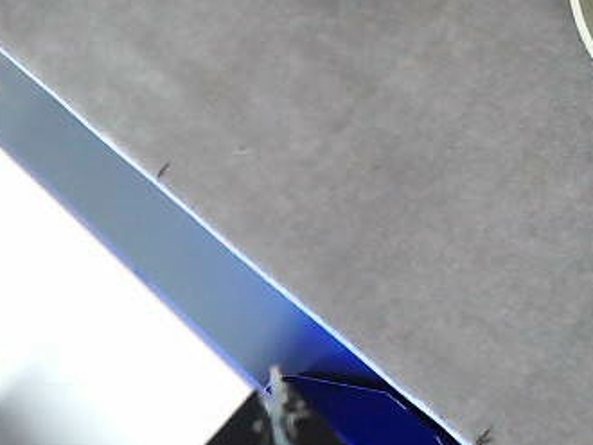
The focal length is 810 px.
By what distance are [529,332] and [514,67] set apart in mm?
124

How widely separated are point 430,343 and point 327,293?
0.179 ft

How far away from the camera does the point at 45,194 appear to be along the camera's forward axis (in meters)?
0.467

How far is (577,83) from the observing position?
0.365 metres

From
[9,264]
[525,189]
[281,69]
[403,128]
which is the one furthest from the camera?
[9,264]

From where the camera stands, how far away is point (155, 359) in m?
0.405

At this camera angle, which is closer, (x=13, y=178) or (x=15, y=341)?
(x=15, y=341)

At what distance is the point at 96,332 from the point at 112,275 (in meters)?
0.032

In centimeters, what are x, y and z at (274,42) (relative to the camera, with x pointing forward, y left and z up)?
(43.6, 1.2, 9.6)

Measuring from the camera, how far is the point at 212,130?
43.5cm

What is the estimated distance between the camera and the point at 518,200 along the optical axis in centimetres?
35.8

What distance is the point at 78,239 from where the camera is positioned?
1.464 feet

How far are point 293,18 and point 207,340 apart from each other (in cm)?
17.6

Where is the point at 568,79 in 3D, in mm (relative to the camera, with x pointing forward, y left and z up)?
(367, -121, 63)

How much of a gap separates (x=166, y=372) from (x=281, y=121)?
0.462 ft

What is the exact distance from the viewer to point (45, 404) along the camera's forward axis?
422 millimetres

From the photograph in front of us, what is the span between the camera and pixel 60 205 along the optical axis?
1.509ft

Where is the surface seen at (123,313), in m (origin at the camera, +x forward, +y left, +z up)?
(0.421, 0.091, -0.048)

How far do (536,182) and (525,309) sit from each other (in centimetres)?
5.7

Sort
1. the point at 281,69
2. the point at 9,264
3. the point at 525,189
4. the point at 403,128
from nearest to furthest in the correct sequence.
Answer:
1. the point at 525,189
2. the point at 403,128
3. the point at 281,69
4. the point at 9,264

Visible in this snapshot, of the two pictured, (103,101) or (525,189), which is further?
(103,101)

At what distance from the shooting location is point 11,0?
0.531m

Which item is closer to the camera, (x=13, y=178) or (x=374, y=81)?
(x=374, y=81)
